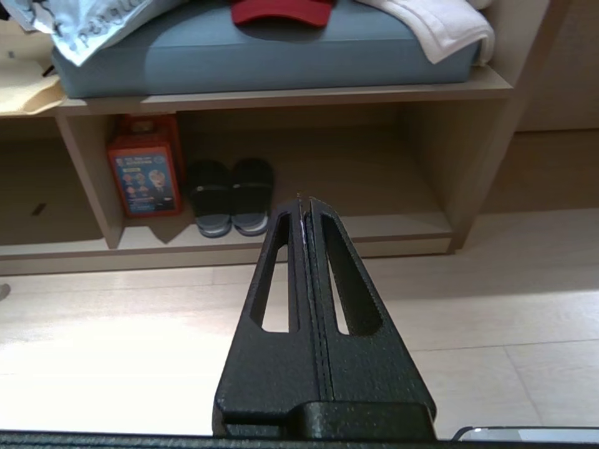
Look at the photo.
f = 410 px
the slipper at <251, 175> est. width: 0.10 m
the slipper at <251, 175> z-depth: 1.06 m
